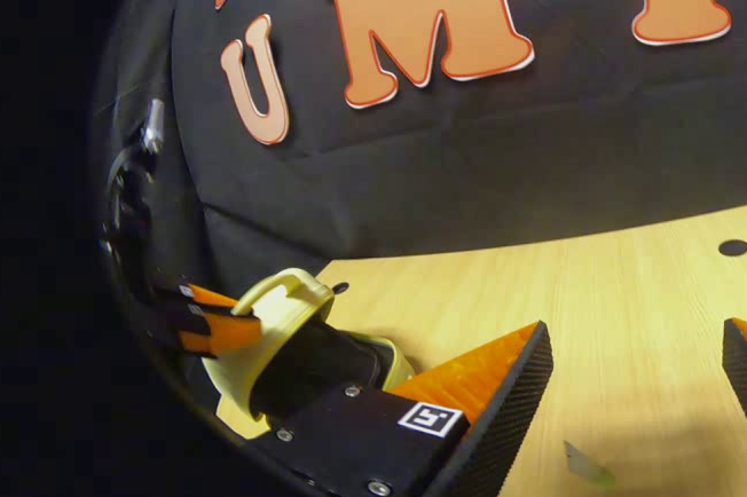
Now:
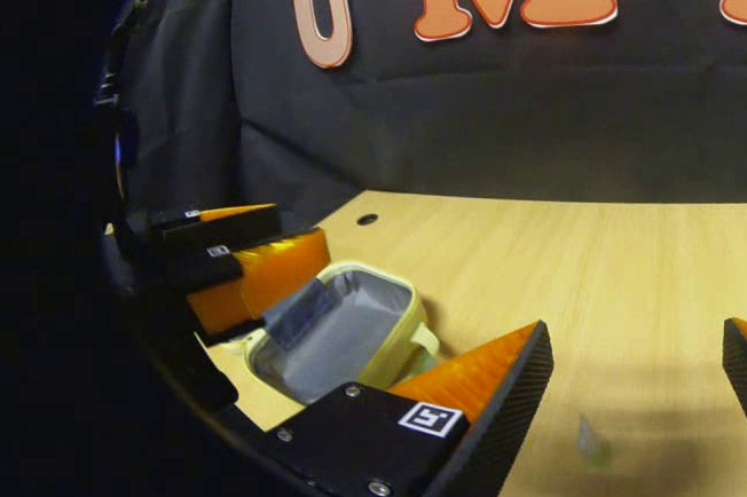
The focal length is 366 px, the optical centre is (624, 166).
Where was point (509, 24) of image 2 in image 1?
[433, 81]
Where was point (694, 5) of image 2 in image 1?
[607, 33]
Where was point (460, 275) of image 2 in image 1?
[436, 327]
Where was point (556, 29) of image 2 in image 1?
[478, 79]
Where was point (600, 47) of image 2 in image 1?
[525, 89]
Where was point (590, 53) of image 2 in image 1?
[516, 96]
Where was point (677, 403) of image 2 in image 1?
[665, 417]
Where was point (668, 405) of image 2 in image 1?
[661, 423]
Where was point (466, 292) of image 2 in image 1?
[446, 341]
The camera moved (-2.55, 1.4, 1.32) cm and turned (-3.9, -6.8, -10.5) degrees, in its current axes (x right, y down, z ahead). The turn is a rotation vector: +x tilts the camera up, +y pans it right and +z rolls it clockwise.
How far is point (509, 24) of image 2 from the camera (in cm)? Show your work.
Match in image 1: (433, 81)
Lens distortion: too large to triangulate
Depth by eye: about 53.1 cm
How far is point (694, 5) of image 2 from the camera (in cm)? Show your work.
Match in image 1: (607, 33)
Lens distortion: too large to triangulate
Depth by eye: about 50.3 cm
